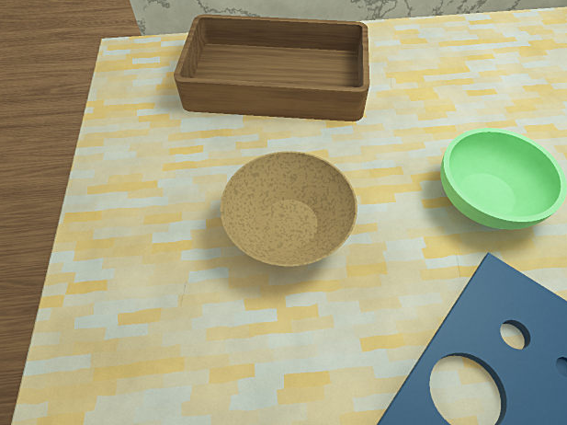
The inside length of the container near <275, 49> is 185mm.
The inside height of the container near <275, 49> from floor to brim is 34mm.
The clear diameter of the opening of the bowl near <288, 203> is 108mm.
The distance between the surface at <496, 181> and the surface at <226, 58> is 321mm.
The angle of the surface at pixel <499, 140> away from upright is 8°.
